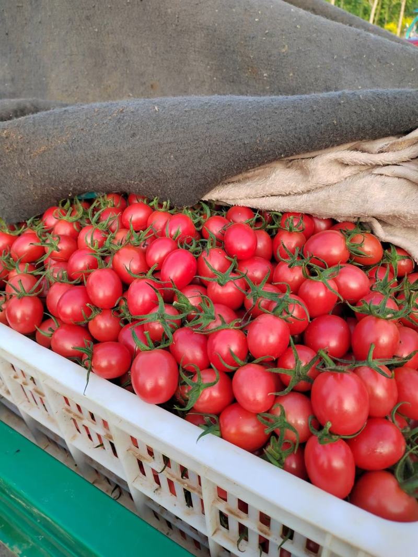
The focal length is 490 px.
Does the red cherry tomato at <340, 401> measure less than 1.3 cm from side to side? Answer yes or no.
Answer: no
Estimate the camera's range to the red cherry tomato at <340, 401>.
Answer: ~23.8 cm
